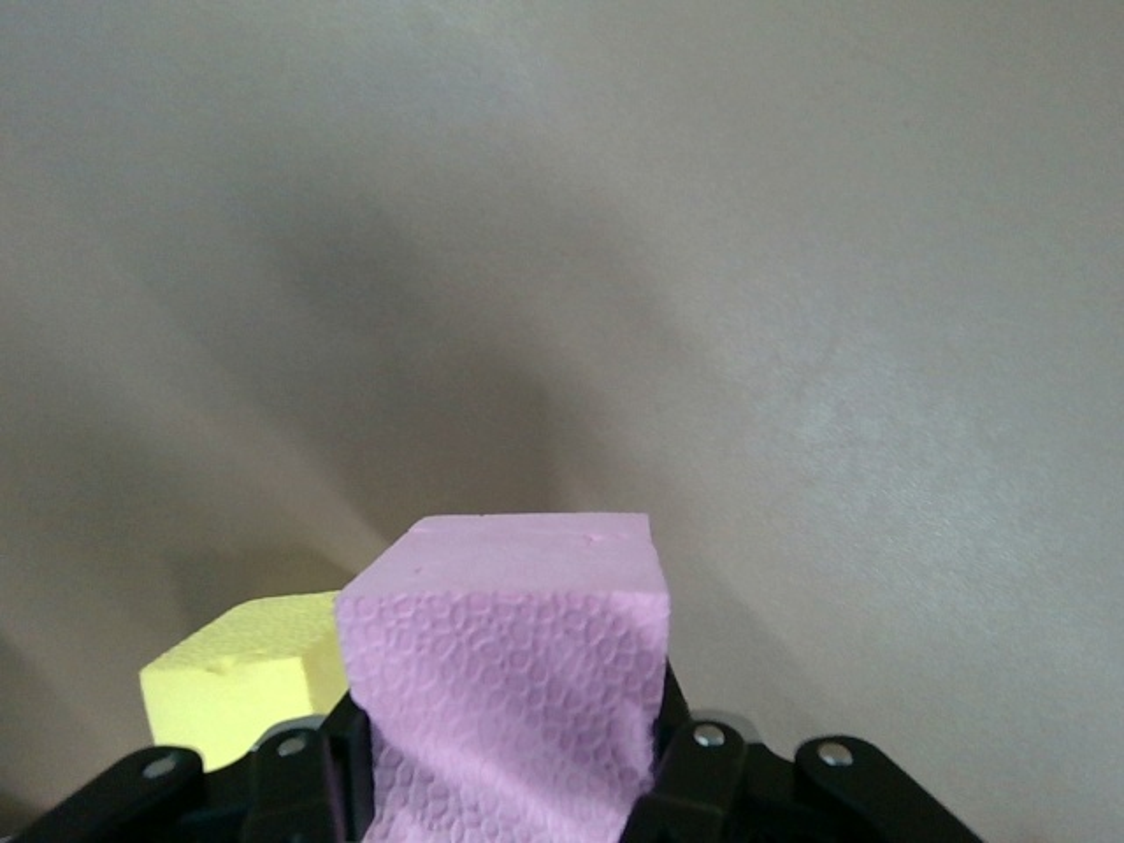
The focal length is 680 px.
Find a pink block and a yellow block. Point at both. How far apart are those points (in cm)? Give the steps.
Pink block: pixel (504, 636), depth ≈ 11.7 cm
Yellow block: pixel (264, 666), depth ≈ 21.0 cm
Gap in the image plane ≈ 9.2 cm
Depth gap = 21.0 - 11.7 = 9.3 cm
Straight-line distance = √(gap in the image plane² + depth gap²) = √(9.2² + 9.3²) = 13.1 cm
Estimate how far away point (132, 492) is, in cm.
27.3
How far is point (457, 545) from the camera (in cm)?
14.7
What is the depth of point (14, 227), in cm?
26.2
